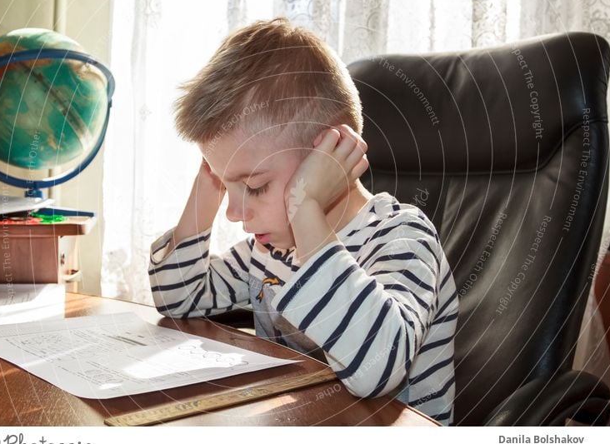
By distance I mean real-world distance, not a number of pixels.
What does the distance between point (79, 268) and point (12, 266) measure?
1.72 feet

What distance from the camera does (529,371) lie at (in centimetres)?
67

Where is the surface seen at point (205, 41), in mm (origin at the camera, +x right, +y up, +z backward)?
(-239, 433, -1493)

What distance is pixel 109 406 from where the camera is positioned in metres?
0.46

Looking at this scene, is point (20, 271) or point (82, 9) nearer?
point (20, 271)

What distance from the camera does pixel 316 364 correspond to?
59 cm

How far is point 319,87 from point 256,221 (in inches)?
6.8

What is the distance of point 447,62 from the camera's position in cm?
96

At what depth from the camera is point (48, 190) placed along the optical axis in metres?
1.51

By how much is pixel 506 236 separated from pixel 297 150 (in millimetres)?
320

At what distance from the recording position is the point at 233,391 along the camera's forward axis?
49cm

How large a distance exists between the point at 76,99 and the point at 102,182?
0.58 meters

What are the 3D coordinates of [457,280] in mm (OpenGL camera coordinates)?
(214, -82, -875)

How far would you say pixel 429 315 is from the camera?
63 centimetres

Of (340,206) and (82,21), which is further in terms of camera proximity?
(82,21)

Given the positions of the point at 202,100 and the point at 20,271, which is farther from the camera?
the point at 20,271

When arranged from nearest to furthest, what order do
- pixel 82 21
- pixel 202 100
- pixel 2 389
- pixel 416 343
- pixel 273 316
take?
1. pixel 2 389
2. pixel 416 343
3. pixel 202 100
4. pixel 273 316
5. pixel 82 21

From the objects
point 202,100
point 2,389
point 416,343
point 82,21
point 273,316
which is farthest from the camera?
point 82,21

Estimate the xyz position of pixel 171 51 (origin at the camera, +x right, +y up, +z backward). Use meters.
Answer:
(-0.31, 0.40, -1.44)

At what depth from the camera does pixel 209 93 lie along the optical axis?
27.7 inches

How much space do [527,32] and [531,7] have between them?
0.08m

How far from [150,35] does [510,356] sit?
3.71 ft

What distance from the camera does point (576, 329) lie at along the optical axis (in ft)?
2.23
